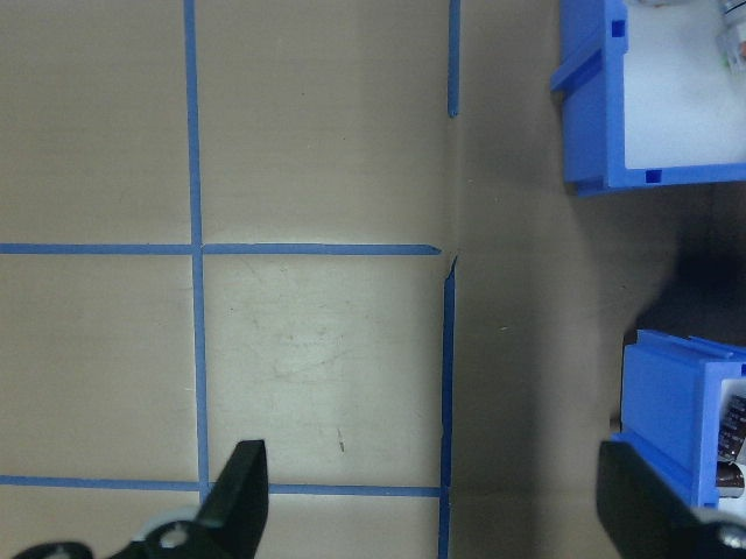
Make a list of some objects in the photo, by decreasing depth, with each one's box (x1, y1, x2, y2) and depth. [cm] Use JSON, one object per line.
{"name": "blue plastic bin", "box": [614, 331, 746, 509], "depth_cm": 40.5}
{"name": "blue plastic bin", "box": [551, 0, 746, 194], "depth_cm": 39.0}

